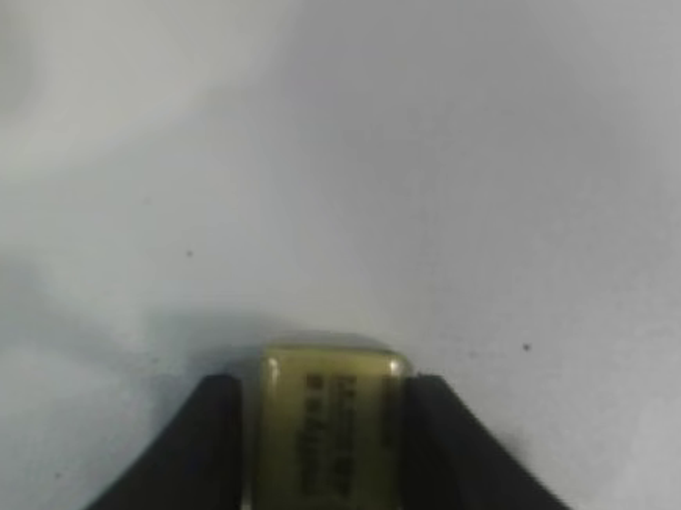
Give me the depth of the spot at pixel (61, 496). In cm, please. Answer in JSON.
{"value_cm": 12.4}
What's the range from the camera to the spot at pixel (409, 495)? In cm, please. Answer in JSON.
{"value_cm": 11.2}
What is the depth value of the spot at pixel (41, 492)? In cm, please. Answer in JSON.
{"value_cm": 12.3}
